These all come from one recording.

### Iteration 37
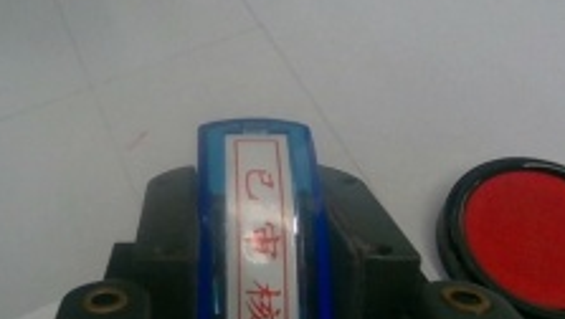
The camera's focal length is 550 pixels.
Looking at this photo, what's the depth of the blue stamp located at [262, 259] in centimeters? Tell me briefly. About 8.7 centimeters.
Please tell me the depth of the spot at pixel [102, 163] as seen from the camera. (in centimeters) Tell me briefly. Estimated at 23.7 centimeters.
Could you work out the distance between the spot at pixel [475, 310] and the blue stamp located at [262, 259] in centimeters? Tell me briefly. Around 3.1 centimeters.

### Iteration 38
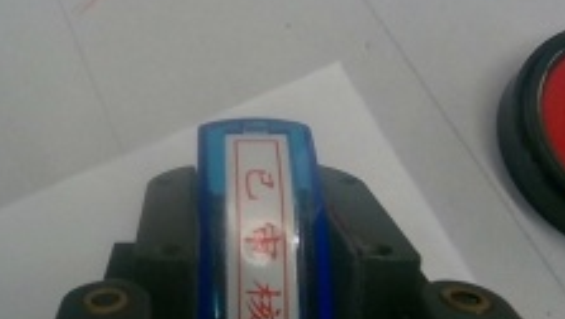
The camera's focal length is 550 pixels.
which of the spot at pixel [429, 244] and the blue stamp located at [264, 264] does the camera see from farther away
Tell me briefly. That would be the spot at pixel [429, 244].
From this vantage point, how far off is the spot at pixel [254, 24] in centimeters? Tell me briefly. Roughly 18.0 centimeters from the viewpoint.

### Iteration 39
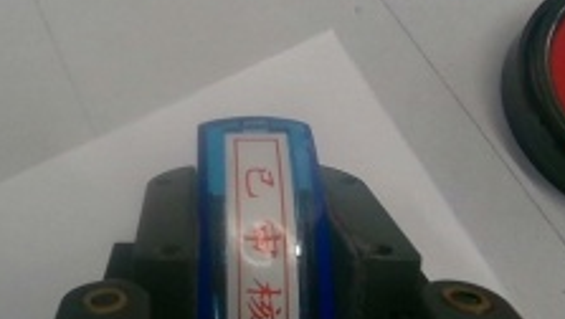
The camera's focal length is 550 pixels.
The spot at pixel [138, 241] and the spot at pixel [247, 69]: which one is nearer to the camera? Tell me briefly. It looks like the spot at pixel [138, 241] is nearer.

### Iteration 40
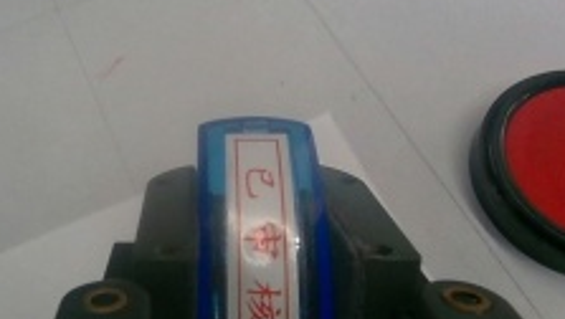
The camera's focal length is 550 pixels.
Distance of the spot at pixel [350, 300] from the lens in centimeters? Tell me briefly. Close to 8.0 centimeters.
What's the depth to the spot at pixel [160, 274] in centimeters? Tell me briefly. It's roughly 7.5 centimeters from the lens.
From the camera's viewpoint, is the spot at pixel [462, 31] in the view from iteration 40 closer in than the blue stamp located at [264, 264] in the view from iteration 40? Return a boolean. False
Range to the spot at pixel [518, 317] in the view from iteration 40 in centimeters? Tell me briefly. Roughly 7.2 centimeters.
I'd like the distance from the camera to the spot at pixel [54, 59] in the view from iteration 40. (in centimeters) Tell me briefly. 20.8 centimeters, roughly.
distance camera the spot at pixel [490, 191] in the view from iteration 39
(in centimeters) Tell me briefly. Close to 14.6 centimeters.
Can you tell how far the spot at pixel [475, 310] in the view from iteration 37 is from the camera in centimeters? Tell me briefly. It's roughly 7.3 centimeters from the lens.
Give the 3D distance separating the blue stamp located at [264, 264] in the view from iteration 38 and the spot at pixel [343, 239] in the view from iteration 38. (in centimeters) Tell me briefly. Estimated: 1.3 centimeters.
